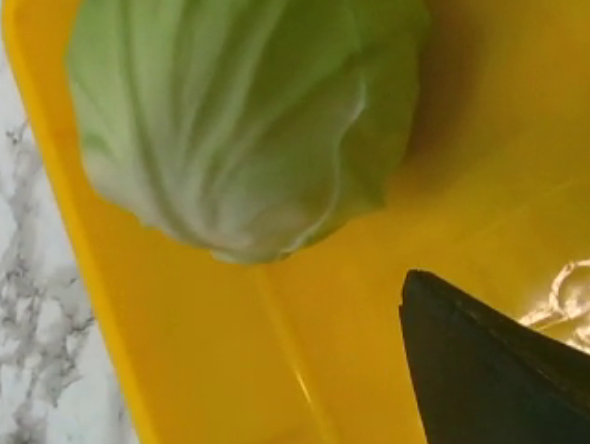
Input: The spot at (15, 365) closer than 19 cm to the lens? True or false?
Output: False.
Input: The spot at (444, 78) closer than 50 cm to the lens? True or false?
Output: True.
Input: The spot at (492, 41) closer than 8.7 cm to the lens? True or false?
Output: False.
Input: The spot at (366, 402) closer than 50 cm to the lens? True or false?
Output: True.
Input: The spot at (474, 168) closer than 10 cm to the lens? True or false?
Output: False.
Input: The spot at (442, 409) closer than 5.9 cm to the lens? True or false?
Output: False.
